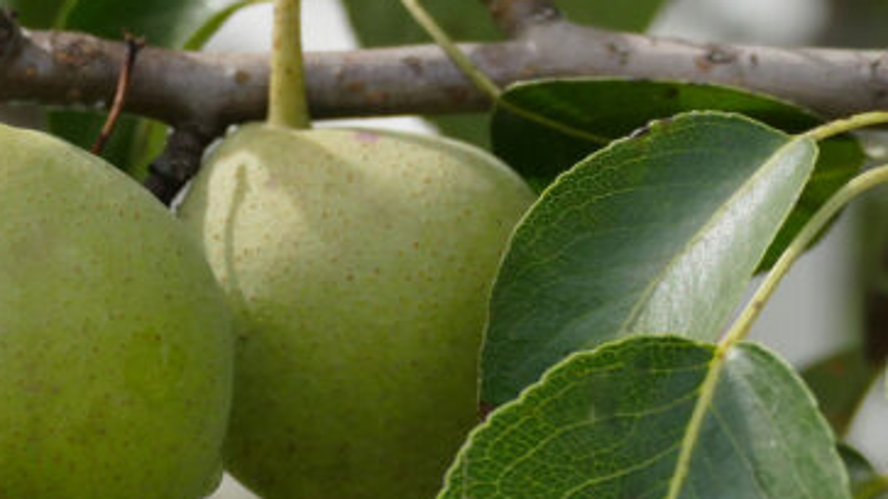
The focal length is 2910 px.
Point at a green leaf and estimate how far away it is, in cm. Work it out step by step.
Pixel: (625, 108)
Endpoints: (497, 108), (864, 157)
Apparent size = sqrt((864 - 497)**2 + (157 - 108)**2) = 370 px
Physical size ~ 5.5 cm
Distance from the camera = focal length * physical size / apparent size = 2910 * 5.5 / 370 = 43.3 cm
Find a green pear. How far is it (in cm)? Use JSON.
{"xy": [18, 351], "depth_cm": 36.6}
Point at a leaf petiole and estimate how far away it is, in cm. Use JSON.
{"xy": [825, 216], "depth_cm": 39.8}
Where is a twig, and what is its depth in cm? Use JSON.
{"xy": [326, 72], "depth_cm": 46.9}
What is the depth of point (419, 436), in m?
0.407
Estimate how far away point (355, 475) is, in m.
0.412
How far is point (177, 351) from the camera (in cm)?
38.0
